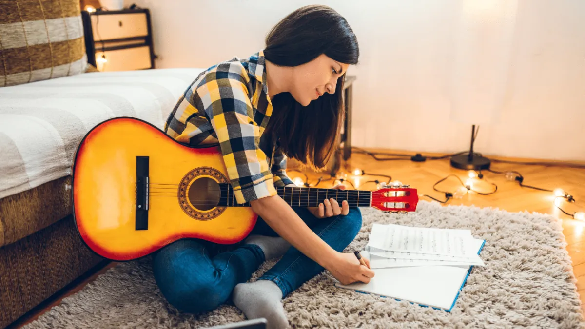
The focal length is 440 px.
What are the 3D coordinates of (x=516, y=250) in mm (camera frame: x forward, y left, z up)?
(1266, -649, -248)

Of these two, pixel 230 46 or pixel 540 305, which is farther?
pixel 230 46

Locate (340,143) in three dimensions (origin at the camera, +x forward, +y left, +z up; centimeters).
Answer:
(213, -23, 10)

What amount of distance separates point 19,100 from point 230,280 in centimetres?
75

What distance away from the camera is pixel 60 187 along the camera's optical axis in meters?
1.04

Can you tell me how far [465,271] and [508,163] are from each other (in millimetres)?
1226

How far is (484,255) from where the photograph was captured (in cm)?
124

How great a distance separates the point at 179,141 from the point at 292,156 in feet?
1.16

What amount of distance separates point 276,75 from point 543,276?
2.82ft

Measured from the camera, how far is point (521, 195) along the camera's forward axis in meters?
1.75

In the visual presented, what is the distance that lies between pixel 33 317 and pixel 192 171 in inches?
20.2

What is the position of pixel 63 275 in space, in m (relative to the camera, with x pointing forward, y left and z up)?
(1.10, 0.57, -0.28)

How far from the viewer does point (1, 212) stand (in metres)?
0.89

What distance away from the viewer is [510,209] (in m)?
1.61

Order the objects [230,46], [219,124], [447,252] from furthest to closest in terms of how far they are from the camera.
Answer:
[230,46]
[447,252]
[219,124]

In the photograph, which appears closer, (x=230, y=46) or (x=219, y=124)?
(x=219, y=124)

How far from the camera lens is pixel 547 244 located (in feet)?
4.24

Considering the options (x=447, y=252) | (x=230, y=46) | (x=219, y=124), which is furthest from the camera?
(x=230, y=46)

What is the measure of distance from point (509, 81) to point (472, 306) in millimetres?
1410

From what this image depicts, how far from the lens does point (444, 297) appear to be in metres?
1.03

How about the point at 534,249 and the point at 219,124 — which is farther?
the point at 534,249

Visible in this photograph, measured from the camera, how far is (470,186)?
1.86 meters

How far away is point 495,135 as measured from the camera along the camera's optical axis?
2182 mm
